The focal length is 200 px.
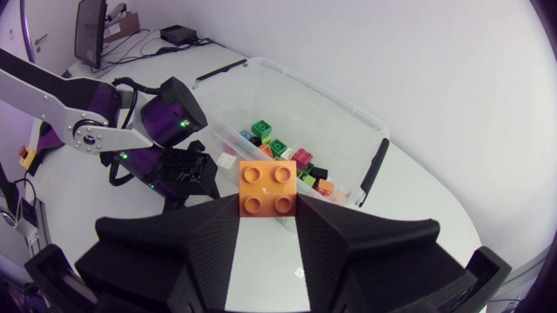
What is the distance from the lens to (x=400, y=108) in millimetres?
465

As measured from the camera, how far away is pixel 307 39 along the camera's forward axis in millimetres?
551

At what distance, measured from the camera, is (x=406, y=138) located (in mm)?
493

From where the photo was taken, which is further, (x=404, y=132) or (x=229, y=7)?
(x=229, y=7)

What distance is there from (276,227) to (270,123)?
0.712 feet

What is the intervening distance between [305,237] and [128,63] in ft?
3.253

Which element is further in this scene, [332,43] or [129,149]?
[332,43]

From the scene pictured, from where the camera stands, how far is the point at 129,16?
4.224 ft

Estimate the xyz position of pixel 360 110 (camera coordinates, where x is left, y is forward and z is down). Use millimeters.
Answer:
(-142, 286, -56)

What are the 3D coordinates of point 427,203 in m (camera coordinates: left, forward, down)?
(-0.417, 0.388, 0.150)

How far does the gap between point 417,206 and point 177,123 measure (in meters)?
0.529

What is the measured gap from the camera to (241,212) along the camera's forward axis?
3.92 inches

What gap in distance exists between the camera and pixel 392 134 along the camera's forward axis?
52.2 centimetres

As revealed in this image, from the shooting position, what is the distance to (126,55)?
0.736 meters

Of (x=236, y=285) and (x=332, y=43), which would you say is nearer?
(x=236, y=285)

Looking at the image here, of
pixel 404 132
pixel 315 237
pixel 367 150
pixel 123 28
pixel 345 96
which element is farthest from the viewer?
pixel 123 28

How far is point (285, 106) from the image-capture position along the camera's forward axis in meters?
0.379

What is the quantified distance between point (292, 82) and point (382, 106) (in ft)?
1.082

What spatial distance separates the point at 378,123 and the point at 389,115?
0.969 feet

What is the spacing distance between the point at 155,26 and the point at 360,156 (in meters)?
1.734

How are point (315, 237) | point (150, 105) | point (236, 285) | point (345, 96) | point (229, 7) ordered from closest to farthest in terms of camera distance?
point (315, 237) → point (150, 105) → point (236, 285) → point (345, 96) → point (229, 7)

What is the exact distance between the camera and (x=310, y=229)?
74 millimetres

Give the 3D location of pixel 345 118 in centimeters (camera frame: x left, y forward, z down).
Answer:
(-12.4, 30.8, -4.6)
